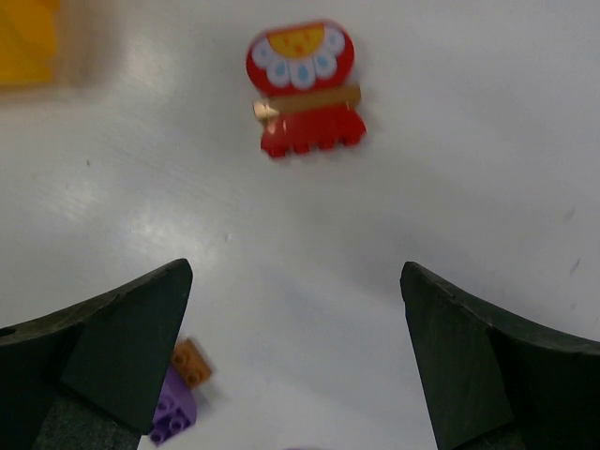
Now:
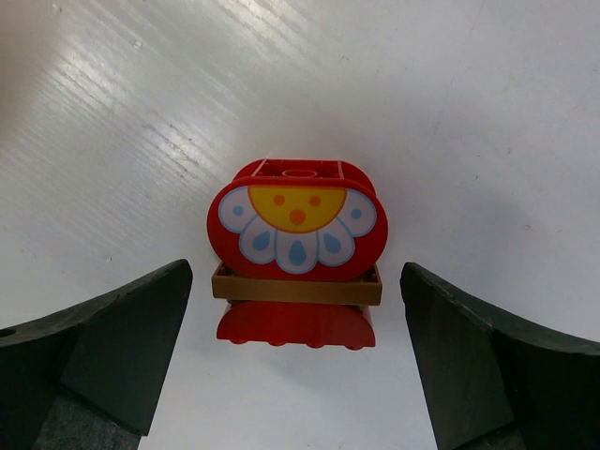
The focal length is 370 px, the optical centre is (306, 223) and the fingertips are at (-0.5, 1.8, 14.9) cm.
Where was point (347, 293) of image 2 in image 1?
[338, 96]
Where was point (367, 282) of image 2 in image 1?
[349, 89]
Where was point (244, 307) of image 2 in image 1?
[276, 121]
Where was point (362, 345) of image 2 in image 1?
[355, 134]
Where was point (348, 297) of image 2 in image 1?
[339, 99]
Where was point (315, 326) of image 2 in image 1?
[322, 126]
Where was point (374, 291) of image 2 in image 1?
[355, 90]
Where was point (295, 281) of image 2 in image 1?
[305, 94]
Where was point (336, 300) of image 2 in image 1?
[332, 103]
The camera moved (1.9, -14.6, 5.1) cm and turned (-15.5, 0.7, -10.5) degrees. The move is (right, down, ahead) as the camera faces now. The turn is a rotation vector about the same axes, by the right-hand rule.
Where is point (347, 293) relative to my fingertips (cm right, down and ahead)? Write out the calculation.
Same point in image 1: (338, 96)
Lens distortion: small
Without the rotation = (338, 96) rotated by (15.5, -0.7, 10.5) degrees = (374, -20)
Parallax in y = -20 − 293 = -313 px
Pixels from centre = -20 − 223 = -243 px
Depth = (focal length × move down − pixels from centre × move ahead) ÷ parallax = (370 × (-14.6) − (-243) × 5.1) ÷ (-313) = (-5402 − (-1239.3)) ÷ (-313) = -4162.7 ÷ (-313) = 13.3 cm
Right of the camera = (x − centre x) × depth ÷ focal length = (347 − 306) × 13.3 ÷ 370 = 1.5 cm
Down from the camera = (y − centre y) × depth ÷ focal length = (293 − 223) × 13.3 ÷ 370 = 2.5 cm
Offset = (right, down, depth) − fingertips = (1.5, 2.5, 13.3) − (-0.5, 1.8, 14.9) = (2.0, 0.7, -1.6) cm
Between the fingers? maybe
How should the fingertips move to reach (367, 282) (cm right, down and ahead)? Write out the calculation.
Same point in image 1: (349, 89)
Lens distortion: small
Without the rotation = (349, 89) rotated by (15.5, -0.7, 10.5) degrees = (388, -27)
Parallax in y = -27 − 282 = -309 px
Pixels from centre = -27 − 223 = -250 px
Depth = (focal length × move down − pixels from centre × move ahead) ÷ parallax = (370 × (-14.6) − (-250) × 5.1) ÷ (-309) = (-5402 − (-1275)) ÷ (-309) = -4127 ÷ (-309) = 13.4 cm
Right of the camera = (x − centre x) × depth ÷ focal length = (367 − 306) × 13.4 ÷ 370 = 2.2 cm
Down from the camera = (y − centre y) × depth ÷ focal length = (282 − 223) × 13.4 ÷ 370 = 2.1 cm
Offset = (right, down, depth) − fingertips = (2.2, 2.1, 13.4) − (-0.5, 1.8, 14.9) = (2.7, 0.3, -1.5) cm
Between the fingers? maybe
